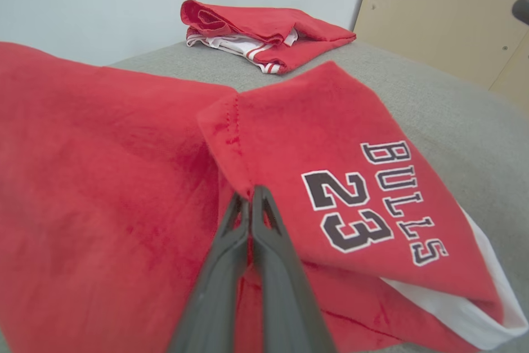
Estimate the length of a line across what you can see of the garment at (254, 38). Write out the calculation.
Real span: about 22.4 cm
Opposite edges: (186, 33), (339, 46)
Apparent span = sqrt((339 - 186)^2 + (46 - 33)^2) = 154 px
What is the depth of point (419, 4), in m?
0.96
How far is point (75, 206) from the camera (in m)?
0.12
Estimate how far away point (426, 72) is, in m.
0.40
